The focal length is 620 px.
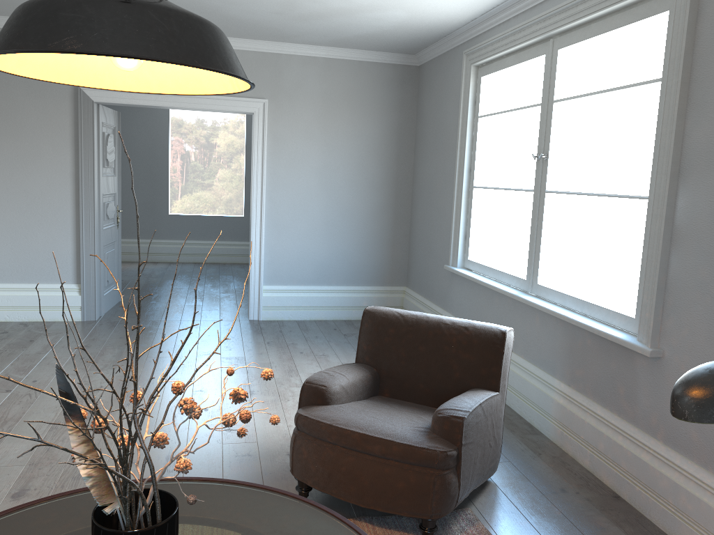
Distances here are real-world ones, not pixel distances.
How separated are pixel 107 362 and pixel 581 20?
4016mm

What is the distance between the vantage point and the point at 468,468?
8.57ft

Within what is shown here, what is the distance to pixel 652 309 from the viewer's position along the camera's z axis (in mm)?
2838

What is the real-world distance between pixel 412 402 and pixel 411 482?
71 centimetres

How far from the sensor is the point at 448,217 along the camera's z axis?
5.46m

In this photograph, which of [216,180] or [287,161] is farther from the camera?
[216,180]

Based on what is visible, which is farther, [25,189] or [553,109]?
[25,189]

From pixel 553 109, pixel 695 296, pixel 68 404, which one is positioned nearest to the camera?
pixel 68 404

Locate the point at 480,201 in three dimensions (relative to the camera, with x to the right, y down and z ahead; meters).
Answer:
(1.04, -0.52, 5.17)

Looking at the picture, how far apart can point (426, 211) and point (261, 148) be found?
5.69ft

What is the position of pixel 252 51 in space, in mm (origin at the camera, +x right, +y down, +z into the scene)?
(-1003, -2039, 5952)

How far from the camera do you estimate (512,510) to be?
9.38 feet

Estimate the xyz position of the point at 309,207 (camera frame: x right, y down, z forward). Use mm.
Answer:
(-486, -566, 6292)

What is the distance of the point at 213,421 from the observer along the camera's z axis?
3.70 meters

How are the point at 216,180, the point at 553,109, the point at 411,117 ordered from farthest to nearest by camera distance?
1. the point at 216,180
2. the point at 411,117
3. the point at 553,109

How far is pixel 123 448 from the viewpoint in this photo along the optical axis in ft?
4.31

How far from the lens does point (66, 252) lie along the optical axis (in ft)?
19.2

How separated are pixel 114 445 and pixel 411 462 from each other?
176 centimetres

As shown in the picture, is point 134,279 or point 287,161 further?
point 134,279

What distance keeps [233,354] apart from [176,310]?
175cm

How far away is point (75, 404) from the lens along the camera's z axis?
1.25 meters

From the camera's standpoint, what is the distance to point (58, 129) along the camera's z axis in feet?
18.6

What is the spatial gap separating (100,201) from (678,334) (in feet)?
17.0
